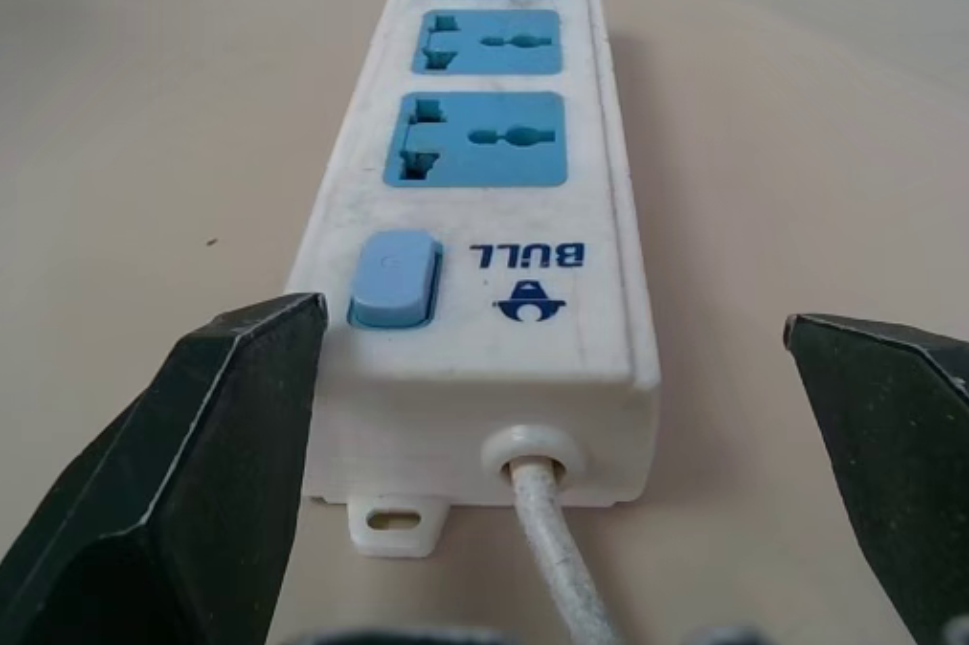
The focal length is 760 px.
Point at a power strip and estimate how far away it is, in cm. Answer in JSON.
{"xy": [470, 253], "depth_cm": 11.7}
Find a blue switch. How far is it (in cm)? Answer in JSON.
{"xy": [399, 263], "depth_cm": 11.0}
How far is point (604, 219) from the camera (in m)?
0.123
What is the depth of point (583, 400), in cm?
10.1
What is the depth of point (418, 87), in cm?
15.4
